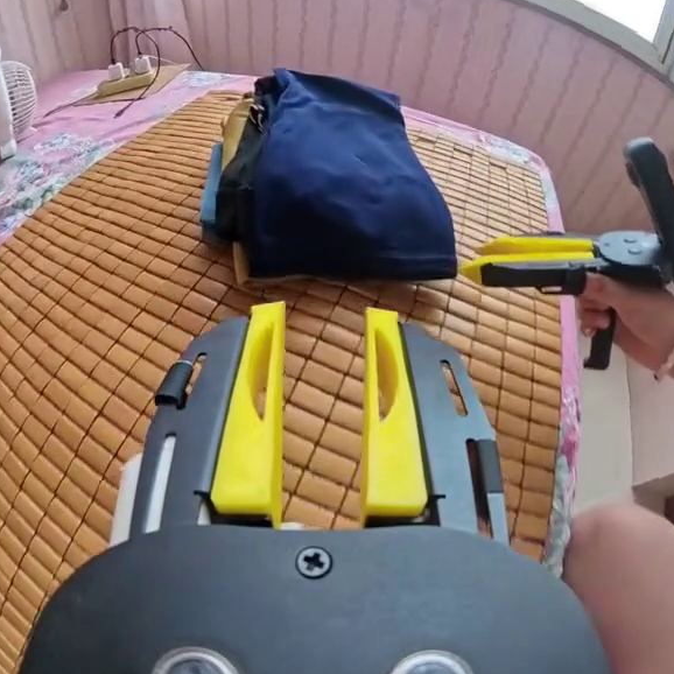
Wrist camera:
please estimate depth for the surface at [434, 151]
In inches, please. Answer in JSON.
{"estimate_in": 23.7}

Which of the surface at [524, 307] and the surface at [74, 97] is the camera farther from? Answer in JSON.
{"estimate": "surface at [74, 97]"}

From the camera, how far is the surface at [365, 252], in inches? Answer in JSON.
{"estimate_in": 13.7}

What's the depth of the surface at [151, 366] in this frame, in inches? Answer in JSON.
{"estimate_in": 12.7}

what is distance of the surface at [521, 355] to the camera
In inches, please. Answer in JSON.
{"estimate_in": 14.7}

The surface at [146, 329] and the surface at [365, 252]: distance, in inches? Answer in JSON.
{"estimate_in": 10.5}

